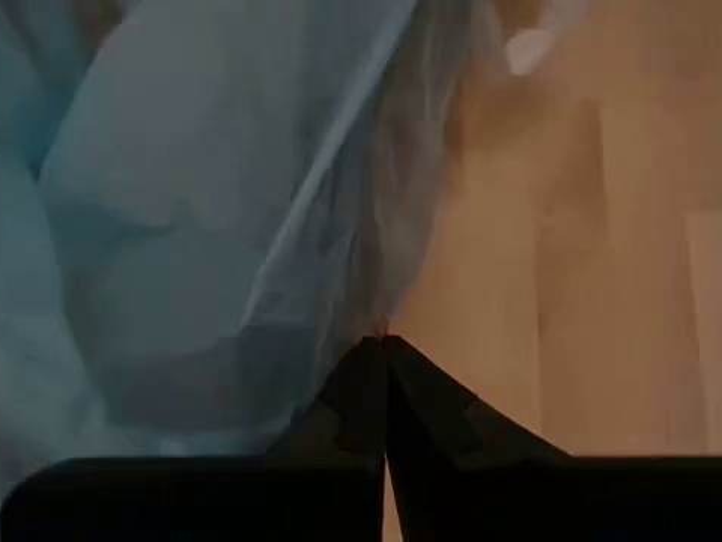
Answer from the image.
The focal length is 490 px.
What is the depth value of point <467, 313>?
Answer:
30.2 centimeters
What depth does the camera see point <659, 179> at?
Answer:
30.5 centimeters
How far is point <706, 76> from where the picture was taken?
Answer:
31.6 centimeters
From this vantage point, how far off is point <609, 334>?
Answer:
28.8 centimeters
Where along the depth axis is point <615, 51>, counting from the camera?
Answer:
32.8 centimeters
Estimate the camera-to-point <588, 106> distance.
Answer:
32.2 centimeters
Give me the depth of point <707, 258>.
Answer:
29.1 centimeters
